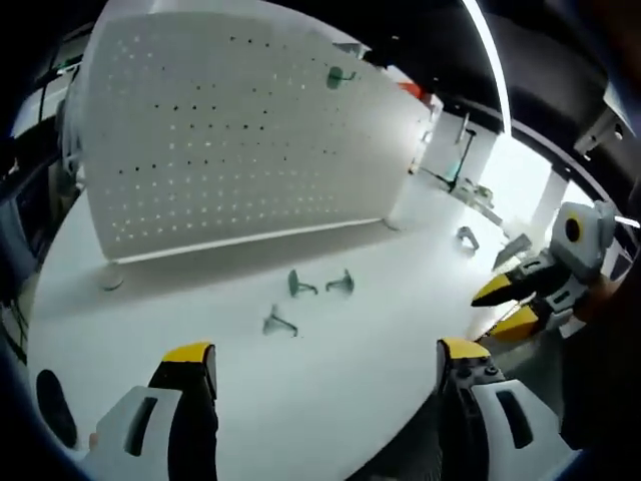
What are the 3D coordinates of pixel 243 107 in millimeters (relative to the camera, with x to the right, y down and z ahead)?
(-109, -187, 232)

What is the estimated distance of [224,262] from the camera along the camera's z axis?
0.319m

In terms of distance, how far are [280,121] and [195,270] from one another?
0.855 feet

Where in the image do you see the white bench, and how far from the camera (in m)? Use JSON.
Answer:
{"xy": [382, 261], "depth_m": 0.452}

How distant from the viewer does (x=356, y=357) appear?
0.247m

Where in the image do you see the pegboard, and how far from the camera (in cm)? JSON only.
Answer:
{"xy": [230, 130], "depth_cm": 24.3}

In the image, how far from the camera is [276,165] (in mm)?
325

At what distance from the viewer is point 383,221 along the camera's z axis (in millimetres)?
632

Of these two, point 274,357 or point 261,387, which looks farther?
point 274,357

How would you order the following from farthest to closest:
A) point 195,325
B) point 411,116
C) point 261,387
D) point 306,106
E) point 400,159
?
point 400,159 > point 411,116 > point 306,106 > point 195,325 > point 261,387

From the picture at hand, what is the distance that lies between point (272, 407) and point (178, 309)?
0.556 ft

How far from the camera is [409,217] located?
2.424 ft

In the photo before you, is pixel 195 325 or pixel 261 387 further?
pixel 195 325

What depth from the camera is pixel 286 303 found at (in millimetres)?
292

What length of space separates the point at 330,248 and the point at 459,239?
24.20 inches

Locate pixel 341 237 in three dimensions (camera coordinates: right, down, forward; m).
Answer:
(0.039, -0.016, 0.481)

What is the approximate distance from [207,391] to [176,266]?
286 mm

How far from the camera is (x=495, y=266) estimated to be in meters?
0.689

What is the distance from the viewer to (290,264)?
0.364m
